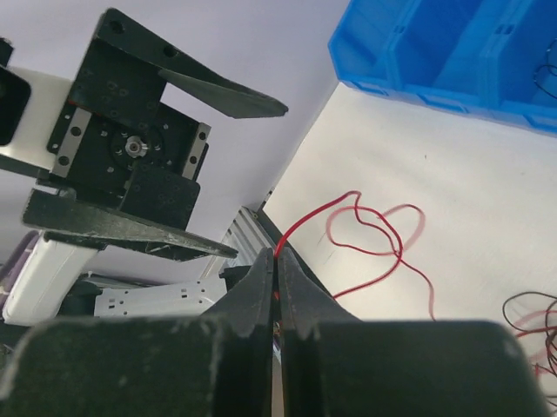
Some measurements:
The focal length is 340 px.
[INFO] 3D distance between point (215,55) and point (104,107): 51 centimeters
[INFO] 3D distance between point (224,124) and point (53,142): 55 centimeters
[INFO] 3D distance between point (454,279) and point (332,175): 30 centimeters
[INFO] point (215,55) depth: 66 centimeters
[INFO] nearer to lens (point (224,124) / point (104,107)): point (104,107)
[INFO] point (332,175) depth (from camera): 66 centimeters
[INFO] point (320,36) camera range: 73 centimeters
